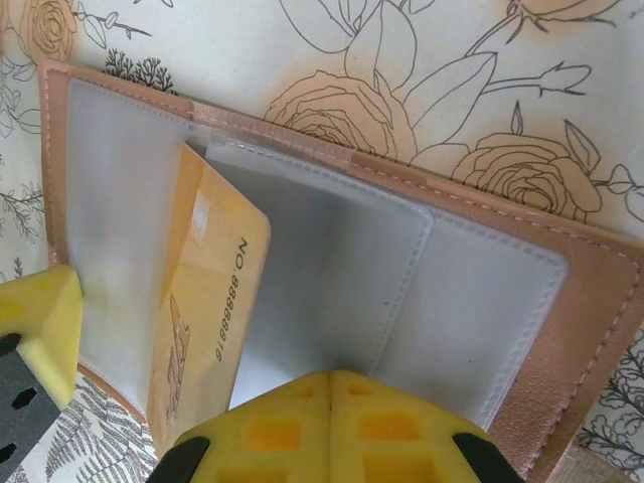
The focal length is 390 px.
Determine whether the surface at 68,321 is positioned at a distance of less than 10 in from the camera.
yes
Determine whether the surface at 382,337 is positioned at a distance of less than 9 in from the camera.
yes
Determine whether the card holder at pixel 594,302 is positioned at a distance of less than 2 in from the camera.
no
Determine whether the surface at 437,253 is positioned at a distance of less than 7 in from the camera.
yes
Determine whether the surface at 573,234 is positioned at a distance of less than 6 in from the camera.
yes
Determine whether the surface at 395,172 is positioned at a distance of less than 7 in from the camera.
yes
